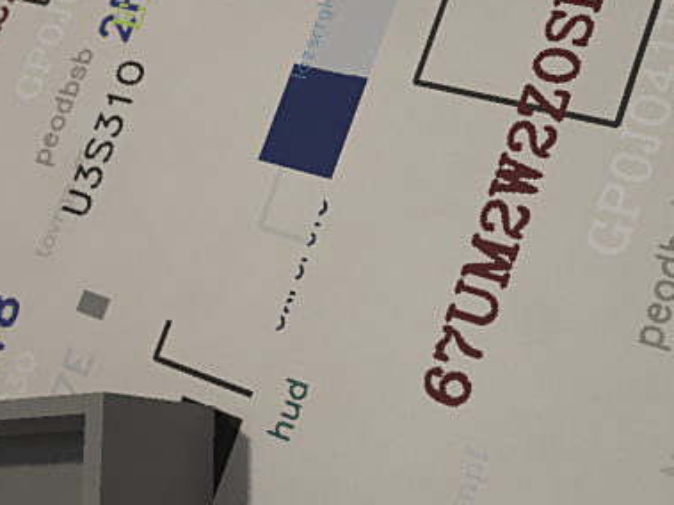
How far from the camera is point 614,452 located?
138mm

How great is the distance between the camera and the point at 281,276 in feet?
0.569

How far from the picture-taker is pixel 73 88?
20.9 centimetres

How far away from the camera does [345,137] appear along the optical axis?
177mm

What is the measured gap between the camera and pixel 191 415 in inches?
6.39

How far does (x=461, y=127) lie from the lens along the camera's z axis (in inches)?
6.57

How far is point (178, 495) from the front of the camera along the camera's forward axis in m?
0.154

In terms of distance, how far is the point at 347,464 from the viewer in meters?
0.157

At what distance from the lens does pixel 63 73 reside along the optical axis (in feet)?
0.694

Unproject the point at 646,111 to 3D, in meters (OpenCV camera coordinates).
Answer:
(0.063, -0.029, 0.153)
